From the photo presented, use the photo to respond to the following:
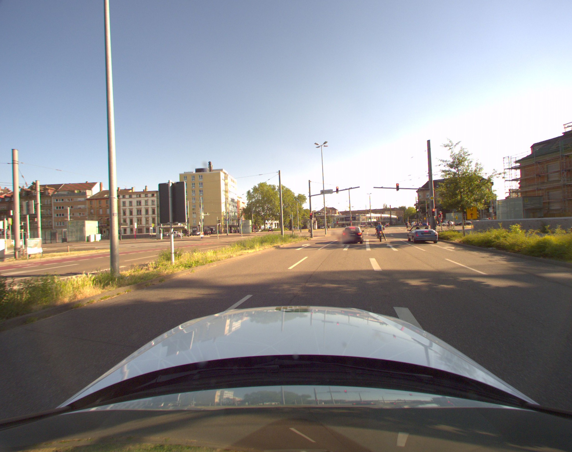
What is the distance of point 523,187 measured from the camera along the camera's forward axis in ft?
116

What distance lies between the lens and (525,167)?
115 ft

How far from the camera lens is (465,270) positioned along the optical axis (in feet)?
22.7

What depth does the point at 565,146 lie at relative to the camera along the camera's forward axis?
688 centimetres

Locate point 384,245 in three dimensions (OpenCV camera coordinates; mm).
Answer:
(6775, 1472, 15275)

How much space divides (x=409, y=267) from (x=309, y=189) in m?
20.6

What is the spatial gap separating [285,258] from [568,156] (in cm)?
1039

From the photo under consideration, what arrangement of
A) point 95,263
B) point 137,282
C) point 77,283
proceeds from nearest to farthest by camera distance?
point 77,283, point 137,282, point 95,263

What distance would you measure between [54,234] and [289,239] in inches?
2164

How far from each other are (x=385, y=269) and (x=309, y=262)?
2.84 m

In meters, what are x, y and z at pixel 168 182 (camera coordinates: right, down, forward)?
(-4.72, -1.61, 8.35)

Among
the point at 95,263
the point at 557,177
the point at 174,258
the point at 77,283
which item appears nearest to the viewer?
the point at 77,283

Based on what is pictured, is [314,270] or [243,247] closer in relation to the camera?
[314,270]

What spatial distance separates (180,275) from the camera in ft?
22.1

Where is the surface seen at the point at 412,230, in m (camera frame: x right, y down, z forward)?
(10.65, 0.50, 18.58)

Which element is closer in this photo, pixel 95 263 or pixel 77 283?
pixel 77 283

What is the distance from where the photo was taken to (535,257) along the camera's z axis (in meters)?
8.43

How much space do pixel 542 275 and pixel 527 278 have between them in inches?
26.9

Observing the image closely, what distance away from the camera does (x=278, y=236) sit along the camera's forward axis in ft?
64.8

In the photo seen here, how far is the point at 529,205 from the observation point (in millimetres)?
28248

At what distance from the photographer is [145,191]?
7942cm

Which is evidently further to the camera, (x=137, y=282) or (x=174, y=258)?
(x=174, y=258)

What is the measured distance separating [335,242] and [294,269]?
11704 mm
